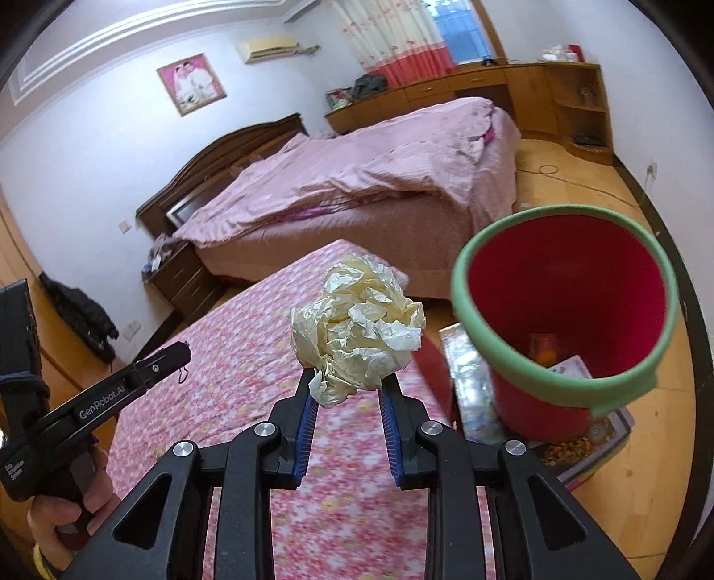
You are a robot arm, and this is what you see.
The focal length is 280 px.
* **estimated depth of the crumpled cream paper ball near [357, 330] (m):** 0.110
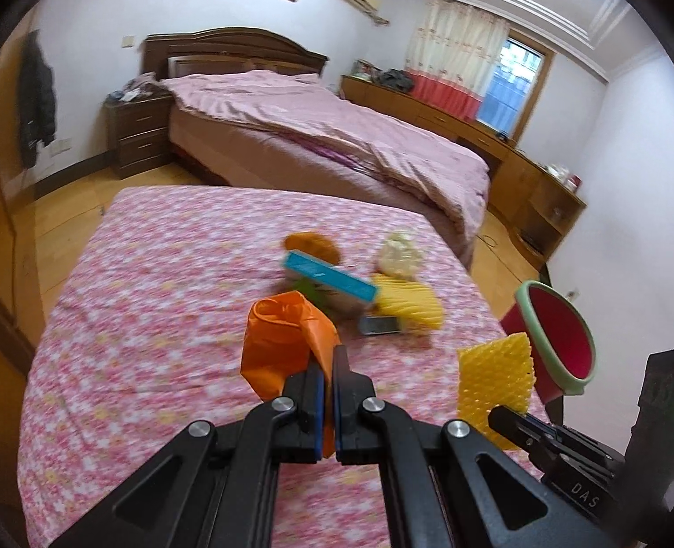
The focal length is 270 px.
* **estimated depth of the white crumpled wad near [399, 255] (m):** 0.322
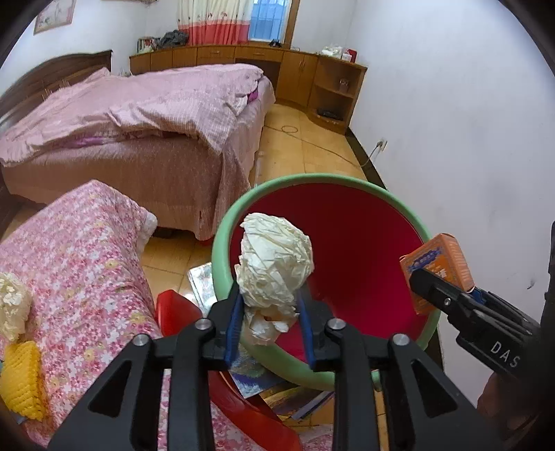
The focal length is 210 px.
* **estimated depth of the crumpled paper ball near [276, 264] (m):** 0.095
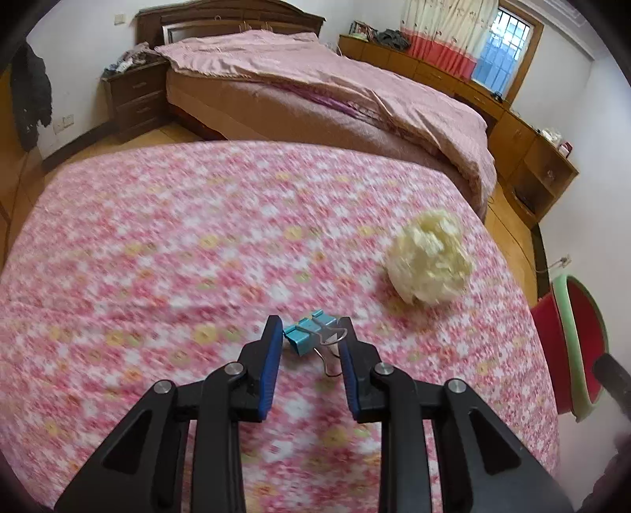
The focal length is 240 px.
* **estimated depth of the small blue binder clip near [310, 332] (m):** 0.108
